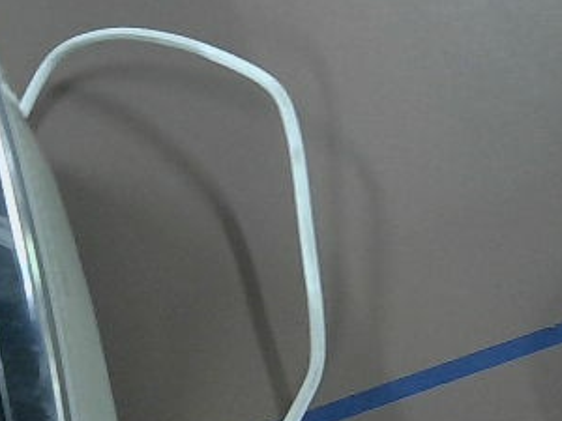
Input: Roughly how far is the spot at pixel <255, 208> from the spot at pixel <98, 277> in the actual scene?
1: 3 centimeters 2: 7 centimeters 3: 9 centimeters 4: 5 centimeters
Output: 3
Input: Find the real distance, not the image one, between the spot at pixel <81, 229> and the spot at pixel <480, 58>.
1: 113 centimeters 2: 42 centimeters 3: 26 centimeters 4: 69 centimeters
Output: 3
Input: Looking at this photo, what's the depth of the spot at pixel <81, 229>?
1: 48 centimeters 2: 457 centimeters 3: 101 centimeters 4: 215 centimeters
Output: 1
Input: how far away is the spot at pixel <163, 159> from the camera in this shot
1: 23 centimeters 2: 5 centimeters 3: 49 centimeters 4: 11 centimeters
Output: 3
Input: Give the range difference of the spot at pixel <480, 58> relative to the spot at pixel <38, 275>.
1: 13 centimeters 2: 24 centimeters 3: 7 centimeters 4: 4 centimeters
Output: 2
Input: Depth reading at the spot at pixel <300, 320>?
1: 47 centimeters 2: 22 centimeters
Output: 1
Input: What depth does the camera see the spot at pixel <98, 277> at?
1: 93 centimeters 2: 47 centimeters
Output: 2
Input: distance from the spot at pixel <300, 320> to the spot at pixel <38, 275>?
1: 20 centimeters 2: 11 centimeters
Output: 1
